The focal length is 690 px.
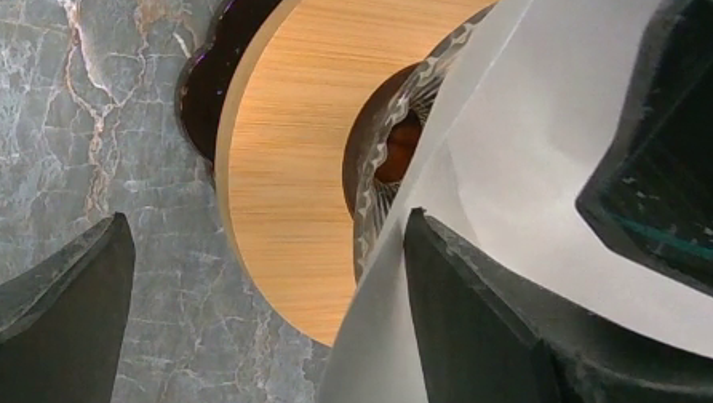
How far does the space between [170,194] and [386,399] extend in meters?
0.135

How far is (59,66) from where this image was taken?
0.747 feet

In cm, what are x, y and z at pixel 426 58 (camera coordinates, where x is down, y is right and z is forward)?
(-3.6, 1.7, 17.4)

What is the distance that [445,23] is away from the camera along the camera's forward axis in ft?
0.608

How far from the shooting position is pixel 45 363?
90 mm

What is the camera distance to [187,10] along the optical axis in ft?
0.799

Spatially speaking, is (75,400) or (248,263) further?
(248,263)

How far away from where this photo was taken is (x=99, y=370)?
0.118 meters

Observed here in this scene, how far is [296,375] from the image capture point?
31.6 cm

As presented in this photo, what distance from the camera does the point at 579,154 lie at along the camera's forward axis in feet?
0.500

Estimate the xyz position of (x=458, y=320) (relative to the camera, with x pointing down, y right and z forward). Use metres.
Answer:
(0.018, 0.015, 0.112)

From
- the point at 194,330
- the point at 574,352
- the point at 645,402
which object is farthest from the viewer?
the point at 194,330

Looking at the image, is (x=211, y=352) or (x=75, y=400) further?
(x=211, y=352)

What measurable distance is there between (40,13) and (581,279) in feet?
0.607

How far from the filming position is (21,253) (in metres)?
0.241

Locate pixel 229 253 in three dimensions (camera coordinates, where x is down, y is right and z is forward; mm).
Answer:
(21, -53, 282)

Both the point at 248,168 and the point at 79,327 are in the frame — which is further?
the point at 248,168

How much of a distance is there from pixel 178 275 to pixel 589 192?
0.186m

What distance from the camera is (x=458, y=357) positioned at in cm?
11.3

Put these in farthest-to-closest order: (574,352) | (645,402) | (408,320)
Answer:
1. (408,320)
2. (574,352)
3. (645,402)

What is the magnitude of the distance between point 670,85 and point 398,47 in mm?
95
